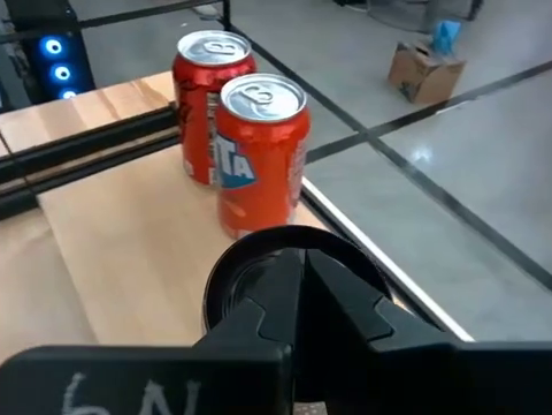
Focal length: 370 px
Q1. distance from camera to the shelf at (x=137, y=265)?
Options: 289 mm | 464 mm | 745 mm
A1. 289 mm

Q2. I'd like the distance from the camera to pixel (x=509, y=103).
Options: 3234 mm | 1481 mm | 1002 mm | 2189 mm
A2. 2189 mm

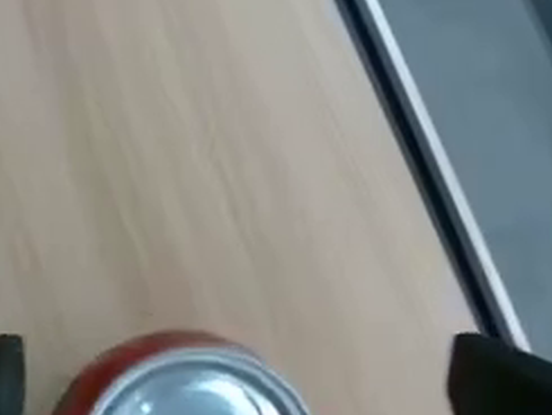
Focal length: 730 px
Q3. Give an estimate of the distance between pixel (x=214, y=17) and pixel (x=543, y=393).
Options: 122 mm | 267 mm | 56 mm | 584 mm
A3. 267 mm

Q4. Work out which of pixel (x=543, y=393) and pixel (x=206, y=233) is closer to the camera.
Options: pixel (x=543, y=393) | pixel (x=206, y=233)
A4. pixel (x=543, y=393)

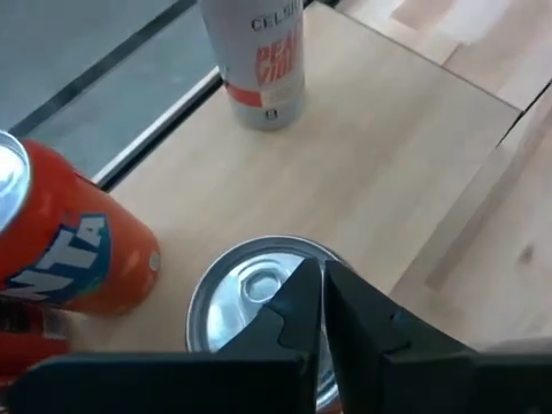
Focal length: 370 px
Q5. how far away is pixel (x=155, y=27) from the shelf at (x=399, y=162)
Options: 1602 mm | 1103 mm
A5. 1602 mm

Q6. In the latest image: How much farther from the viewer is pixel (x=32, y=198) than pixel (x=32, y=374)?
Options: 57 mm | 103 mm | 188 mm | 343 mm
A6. 103 mm

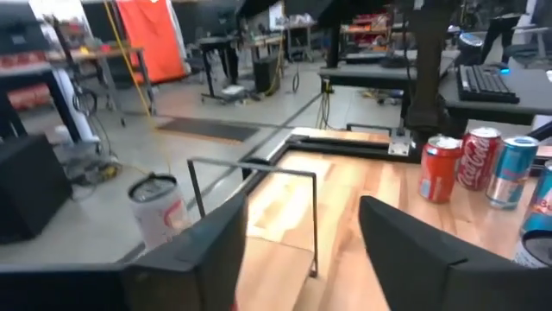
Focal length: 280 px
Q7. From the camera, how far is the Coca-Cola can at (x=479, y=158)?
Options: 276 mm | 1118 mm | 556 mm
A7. 556 mm

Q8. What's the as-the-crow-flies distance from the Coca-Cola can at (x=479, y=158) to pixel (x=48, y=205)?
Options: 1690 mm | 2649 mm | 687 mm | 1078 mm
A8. 2649 mm

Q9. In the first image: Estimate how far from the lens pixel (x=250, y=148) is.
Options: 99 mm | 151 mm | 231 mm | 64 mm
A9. 231 mm

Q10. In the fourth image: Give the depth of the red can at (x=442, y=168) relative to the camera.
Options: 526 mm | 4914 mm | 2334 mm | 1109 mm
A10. 526 mm

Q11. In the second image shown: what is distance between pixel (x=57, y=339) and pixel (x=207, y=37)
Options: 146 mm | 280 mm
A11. 146 mm

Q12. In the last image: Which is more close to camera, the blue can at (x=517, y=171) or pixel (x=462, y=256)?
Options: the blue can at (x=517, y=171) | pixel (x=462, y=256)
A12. pixel (x=462, y=256)

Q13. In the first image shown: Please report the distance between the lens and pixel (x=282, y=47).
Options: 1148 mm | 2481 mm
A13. 2481 mm

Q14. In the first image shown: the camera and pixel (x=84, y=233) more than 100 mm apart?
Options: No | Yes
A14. Yes

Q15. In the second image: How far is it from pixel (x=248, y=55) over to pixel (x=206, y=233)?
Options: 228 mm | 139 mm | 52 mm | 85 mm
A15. 85 mm

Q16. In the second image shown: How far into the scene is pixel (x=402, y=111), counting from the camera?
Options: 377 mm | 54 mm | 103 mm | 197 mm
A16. 377 mm

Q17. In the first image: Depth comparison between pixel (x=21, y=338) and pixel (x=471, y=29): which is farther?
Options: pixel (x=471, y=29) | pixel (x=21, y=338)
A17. pixel (x=471, y=29)

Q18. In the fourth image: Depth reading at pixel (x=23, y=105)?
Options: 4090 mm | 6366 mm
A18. 4090 mm

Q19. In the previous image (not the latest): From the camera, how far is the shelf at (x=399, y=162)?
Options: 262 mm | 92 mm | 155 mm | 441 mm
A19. 262 mm

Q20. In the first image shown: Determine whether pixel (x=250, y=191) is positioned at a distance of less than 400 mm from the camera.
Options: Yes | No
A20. Yes

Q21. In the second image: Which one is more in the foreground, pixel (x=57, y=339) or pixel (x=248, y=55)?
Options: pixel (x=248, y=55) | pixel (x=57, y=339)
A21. pixel (x=57, y=339)

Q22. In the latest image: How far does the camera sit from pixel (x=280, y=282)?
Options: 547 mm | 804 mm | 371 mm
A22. 371 mm

